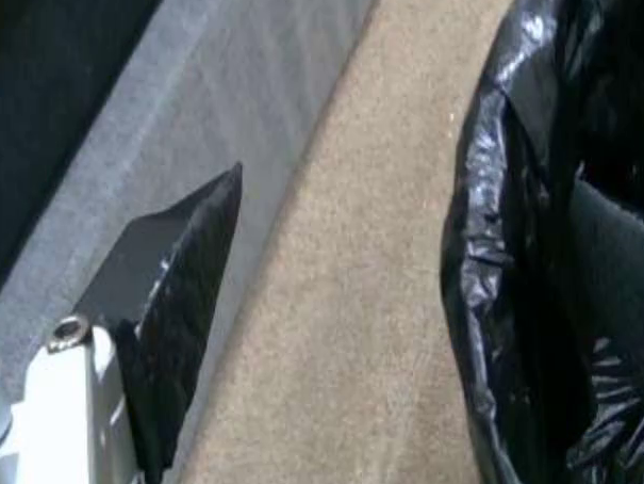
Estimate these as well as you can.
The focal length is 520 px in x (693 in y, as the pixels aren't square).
Prompt: Can you tell how far pixel (111, 291) is from the camera?
a) 9.7 cm b) 16.6 cm
Response: a

Prompt: Is pixel (243, 482) nearer to the camera than pixel (139, 182), or the other way round?
a) pixel (139, 182) b) pixel (243, 482)
Response: a

Prompt: What's the z-distance of pixel (106, 316) from the camera?
a) 5.6 cm b) 9.2 cm
Response: b

Prompt: Are the camera and pixel (439, 389) less than 20 cm apart?
a) Yes b) No
Response: b

Prompt: I'd like the distance from the camera to pixel (637, 458).
a) 17.8 cm b) 27.9 cm
Response: b

Prompt: how far away is pixel (27, 115) from the camera in this shot
a) 92.3 cm b) 14.4 cm c) 26.8 cm d) 49.7 cm
Response: c

Prompt: Please estimate how far pixel (27, 115) lies from pixel (637, 458).
a) 35.1 cm b) 63.9 cm
Response: a

Prompt: Distance of pixel (106, 316) relative to pixel (439, 389)?
a) 111.6 cm b) 74.2 cm c) 49.3 cm d) 32.8 cm
Response: d

